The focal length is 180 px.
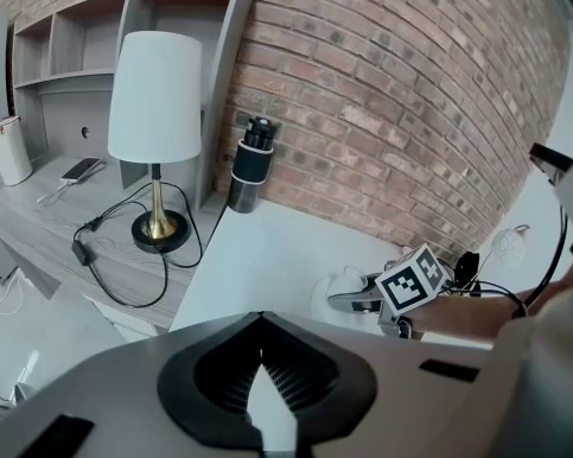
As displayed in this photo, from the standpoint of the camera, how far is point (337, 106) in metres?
0.431

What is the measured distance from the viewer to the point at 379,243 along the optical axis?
68.1cm

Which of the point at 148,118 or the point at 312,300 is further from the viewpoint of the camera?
the point at 312,300

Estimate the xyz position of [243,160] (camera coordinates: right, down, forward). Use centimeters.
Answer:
(-9.8, -16.3, 39.9)

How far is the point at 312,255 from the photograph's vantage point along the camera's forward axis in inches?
18.86

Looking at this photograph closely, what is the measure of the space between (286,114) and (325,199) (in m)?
0.299

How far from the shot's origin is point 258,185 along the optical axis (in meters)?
0.453

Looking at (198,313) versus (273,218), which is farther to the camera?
(273,218)

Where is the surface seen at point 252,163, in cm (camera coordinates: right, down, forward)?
(-7.9, -15.6, 40.2)

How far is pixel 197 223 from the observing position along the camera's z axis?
1.416 feet

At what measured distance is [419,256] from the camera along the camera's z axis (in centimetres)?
22.9

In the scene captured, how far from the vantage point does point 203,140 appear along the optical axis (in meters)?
0.353

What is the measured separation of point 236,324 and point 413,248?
2.982 ft

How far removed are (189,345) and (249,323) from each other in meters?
0.037

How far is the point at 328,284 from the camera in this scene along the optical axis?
39.4cm

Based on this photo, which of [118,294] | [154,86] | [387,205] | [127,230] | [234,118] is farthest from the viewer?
[387,205]

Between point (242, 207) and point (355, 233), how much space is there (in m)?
0.431
